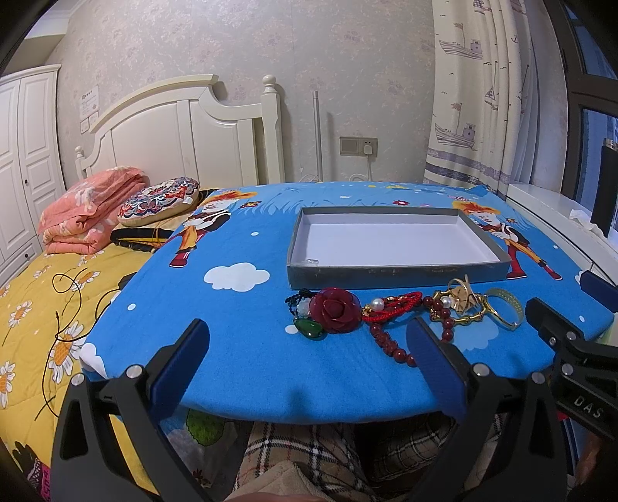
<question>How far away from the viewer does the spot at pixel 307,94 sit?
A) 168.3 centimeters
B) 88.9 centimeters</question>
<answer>B</answer>
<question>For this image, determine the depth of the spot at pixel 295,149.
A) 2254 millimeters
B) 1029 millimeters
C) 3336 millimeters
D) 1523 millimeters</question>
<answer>B</answer>
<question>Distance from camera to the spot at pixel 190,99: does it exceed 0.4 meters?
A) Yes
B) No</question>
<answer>A</answer>
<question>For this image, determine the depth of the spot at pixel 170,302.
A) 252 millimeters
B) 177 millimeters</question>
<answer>A</answer>
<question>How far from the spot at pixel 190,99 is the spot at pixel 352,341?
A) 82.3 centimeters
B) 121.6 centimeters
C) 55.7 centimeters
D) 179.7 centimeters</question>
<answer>B</answer>
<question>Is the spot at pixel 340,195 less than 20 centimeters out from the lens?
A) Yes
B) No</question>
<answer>B</answer>
